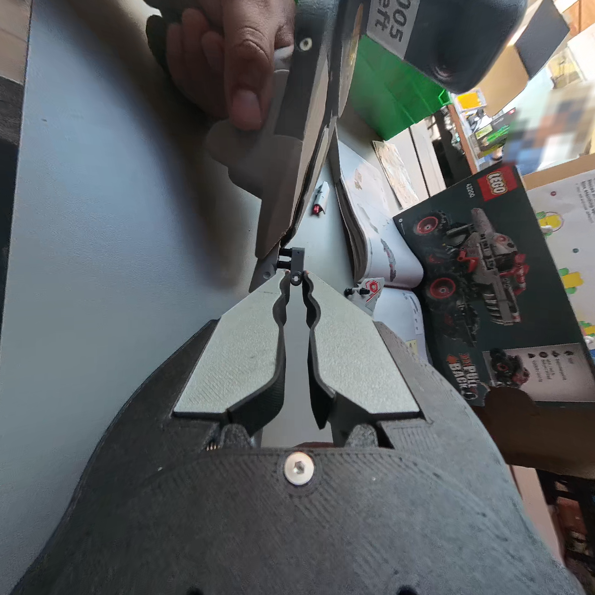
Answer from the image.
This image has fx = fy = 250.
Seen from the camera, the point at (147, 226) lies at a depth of 138 millimeters.
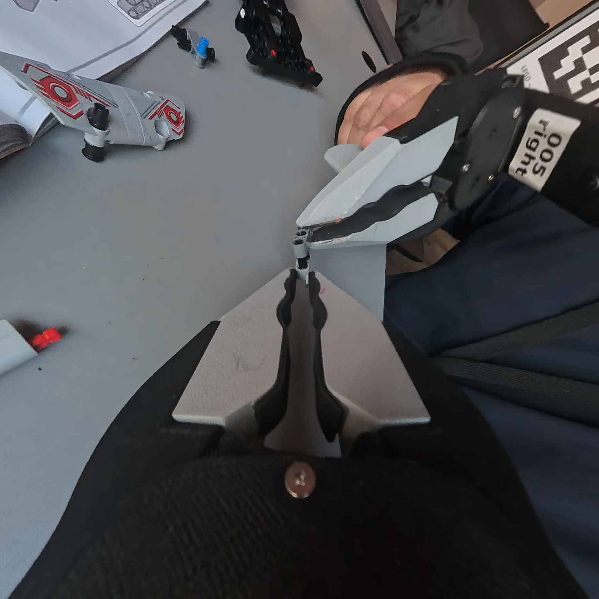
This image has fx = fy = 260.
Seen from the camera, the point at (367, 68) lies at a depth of 388 millimeters.
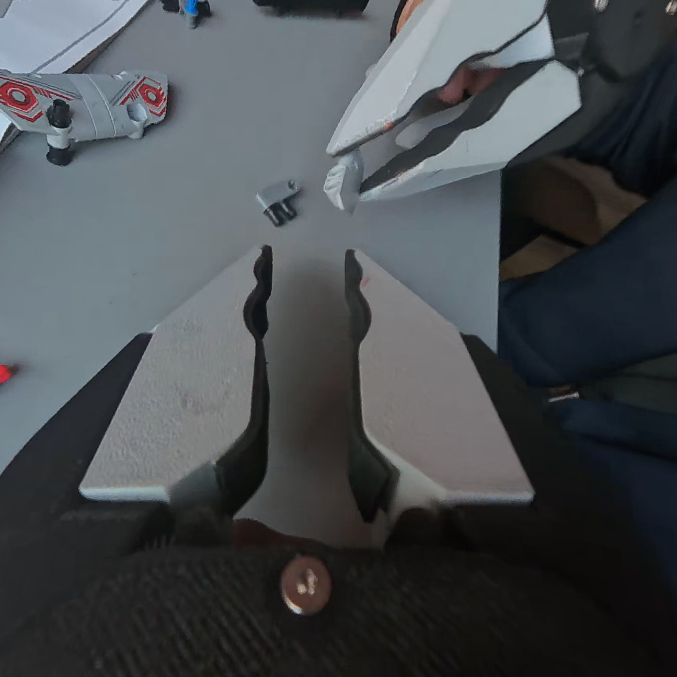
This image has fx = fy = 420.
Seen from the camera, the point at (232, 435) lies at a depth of 73 millimeters.
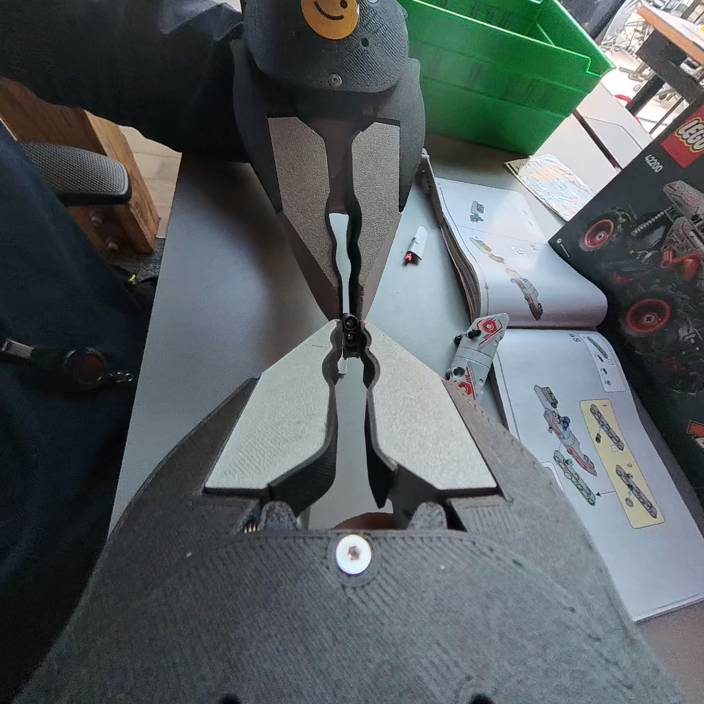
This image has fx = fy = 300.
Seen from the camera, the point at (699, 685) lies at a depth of 163 millimeters.
